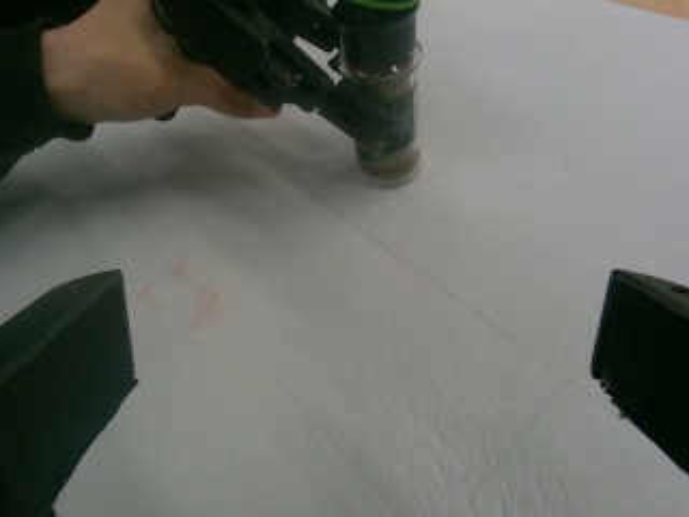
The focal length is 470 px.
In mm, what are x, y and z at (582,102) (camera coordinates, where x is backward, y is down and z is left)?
(-316, -103, -156)

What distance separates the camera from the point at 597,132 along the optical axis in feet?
0.978

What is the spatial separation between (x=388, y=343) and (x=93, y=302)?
0.557 feet

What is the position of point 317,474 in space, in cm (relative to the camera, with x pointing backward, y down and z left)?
(-19.7, 9.1, 1.2)

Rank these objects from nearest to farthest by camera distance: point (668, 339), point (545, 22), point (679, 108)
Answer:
point (668, 339)
point (679, 108)
point (545, 22)

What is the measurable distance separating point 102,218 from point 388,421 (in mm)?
226

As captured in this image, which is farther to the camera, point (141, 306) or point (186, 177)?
point (186, 177)

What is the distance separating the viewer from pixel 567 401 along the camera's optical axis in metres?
0.204

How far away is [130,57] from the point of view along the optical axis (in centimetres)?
22.2

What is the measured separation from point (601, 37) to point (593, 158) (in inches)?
5.21

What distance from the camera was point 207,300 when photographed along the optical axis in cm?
25.5

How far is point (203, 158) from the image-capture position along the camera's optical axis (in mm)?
326

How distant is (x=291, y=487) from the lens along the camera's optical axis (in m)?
0.195

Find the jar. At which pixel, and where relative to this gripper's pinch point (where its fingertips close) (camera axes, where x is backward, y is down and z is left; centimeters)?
(388,130), offset (-14.0, -7.5, -2.1)

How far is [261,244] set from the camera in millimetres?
274

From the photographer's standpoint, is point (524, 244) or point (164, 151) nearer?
point (524, 244)

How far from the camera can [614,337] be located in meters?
0.088

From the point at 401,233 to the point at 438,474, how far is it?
0.127 m
